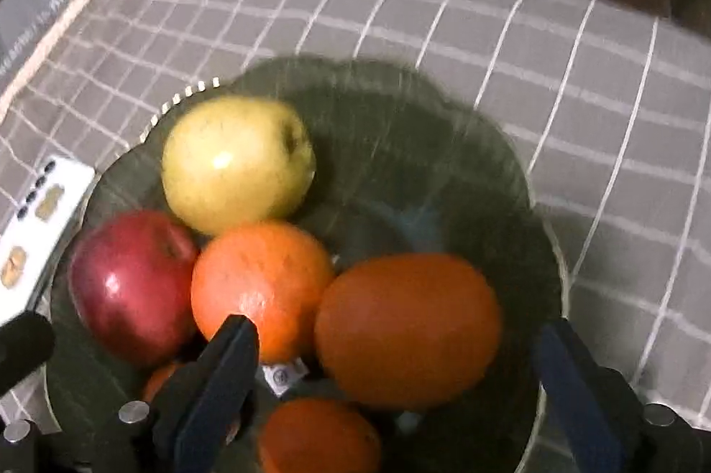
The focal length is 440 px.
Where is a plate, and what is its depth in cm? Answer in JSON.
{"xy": [413, 172], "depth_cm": 20.5}
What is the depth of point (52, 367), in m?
0.162
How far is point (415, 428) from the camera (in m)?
0.167
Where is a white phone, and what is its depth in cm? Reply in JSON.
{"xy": [18, 269], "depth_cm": 23.1}
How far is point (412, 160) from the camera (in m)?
0.204
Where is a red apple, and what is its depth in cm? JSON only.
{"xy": [129, 273], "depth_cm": 15.9}
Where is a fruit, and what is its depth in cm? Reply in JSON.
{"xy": [405, 328], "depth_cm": 13.5}
